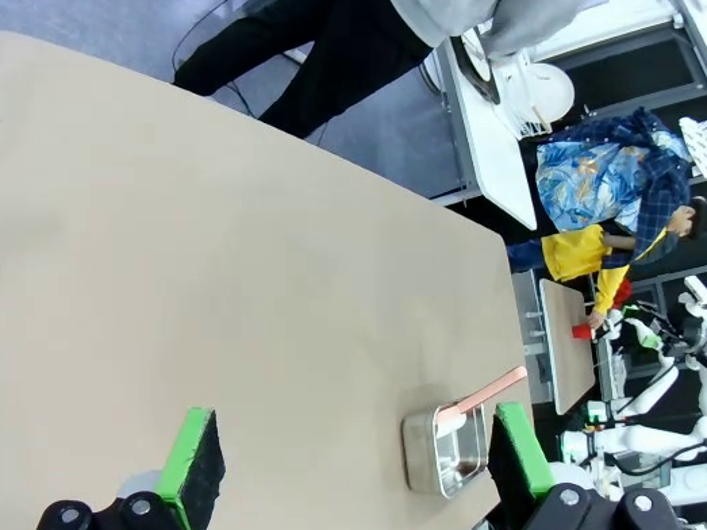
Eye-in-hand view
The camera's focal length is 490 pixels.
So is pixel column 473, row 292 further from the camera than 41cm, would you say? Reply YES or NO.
YES
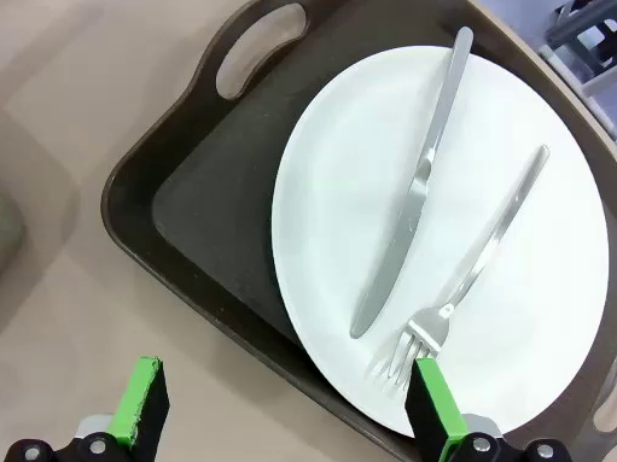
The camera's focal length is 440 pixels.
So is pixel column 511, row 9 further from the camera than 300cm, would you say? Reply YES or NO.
NO
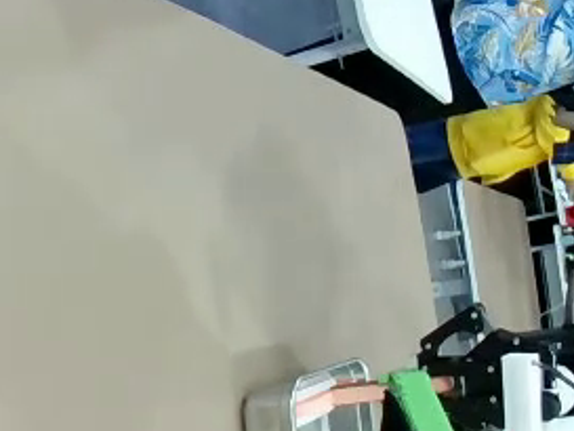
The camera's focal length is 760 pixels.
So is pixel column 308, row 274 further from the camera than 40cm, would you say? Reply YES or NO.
YES
